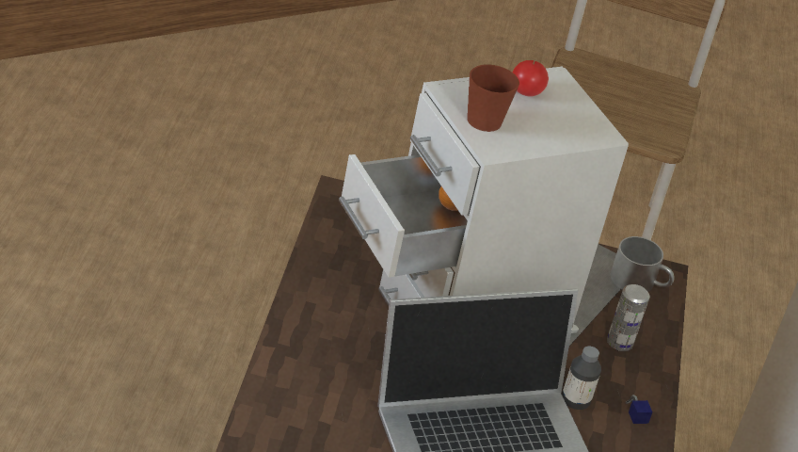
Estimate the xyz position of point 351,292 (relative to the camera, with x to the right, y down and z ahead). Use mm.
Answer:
(-93, 129, 3343)

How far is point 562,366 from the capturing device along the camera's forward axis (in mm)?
3175

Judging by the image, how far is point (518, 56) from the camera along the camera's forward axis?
590.6 cm

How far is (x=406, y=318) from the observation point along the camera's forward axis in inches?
118.95

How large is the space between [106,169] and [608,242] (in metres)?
1.511

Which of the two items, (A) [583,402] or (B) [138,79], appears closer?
(A) [583,402]

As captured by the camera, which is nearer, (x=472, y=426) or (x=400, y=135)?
(x=472, y=426)

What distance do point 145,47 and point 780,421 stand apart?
112.34 inches

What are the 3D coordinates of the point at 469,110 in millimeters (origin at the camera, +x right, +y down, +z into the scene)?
(122, -200, 2975)

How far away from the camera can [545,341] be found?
3.136 metres

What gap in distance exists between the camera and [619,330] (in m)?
3.305

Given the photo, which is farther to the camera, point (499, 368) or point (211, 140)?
point (211, 140)

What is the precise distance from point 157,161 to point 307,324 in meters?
1.978

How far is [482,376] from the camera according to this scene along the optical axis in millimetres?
3129

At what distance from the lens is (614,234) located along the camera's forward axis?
205.01 inches

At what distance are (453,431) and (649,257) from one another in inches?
26.88

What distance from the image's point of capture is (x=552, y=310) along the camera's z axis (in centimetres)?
310.9
